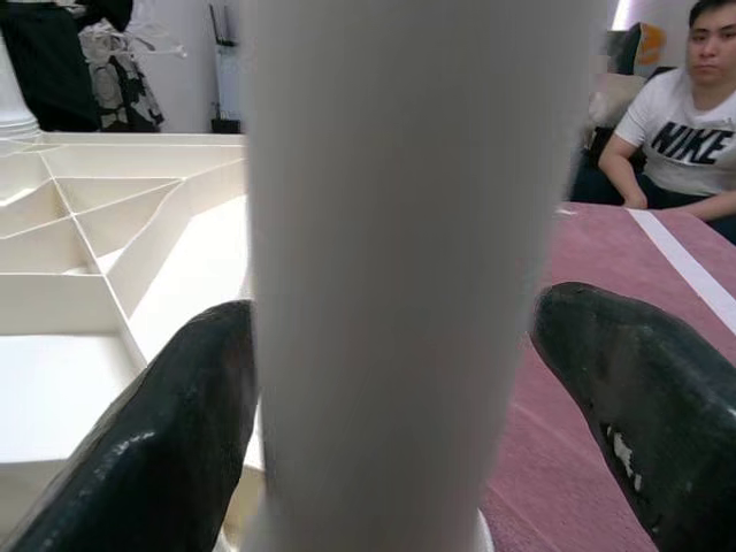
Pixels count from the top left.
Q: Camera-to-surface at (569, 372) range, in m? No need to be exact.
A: 0.08 metres
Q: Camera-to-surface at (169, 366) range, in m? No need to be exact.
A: 0.07 metres
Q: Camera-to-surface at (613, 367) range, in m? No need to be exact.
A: 0.07 metres
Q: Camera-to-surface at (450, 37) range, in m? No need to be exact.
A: 0.04 metres
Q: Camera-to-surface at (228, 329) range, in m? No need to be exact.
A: 0.08 metres
